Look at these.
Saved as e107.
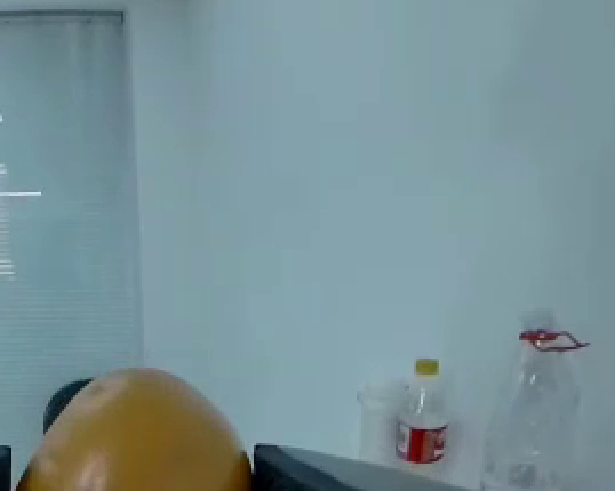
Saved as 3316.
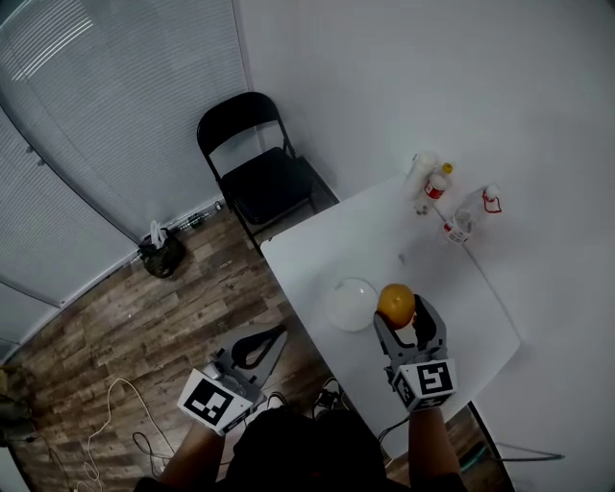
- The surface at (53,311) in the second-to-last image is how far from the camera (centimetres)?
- 100.6 centimetres
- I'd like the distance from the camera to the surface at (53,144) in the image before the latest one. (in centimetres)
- 108.8 centimetres
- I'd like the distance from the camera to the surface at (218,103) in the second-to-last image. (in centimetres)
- 121.3 centimetres
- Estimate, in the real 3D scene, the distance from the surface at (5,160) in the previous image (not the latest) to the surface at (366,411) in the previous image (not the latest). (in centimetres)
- 142.5 centimetres
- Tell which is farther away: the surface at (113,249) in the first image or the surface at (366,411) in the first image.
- the surface at (113,249) in the first image
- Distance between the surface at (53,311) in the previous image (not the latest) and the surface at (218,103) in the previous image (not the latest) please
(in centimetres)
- 99.6 centimetres
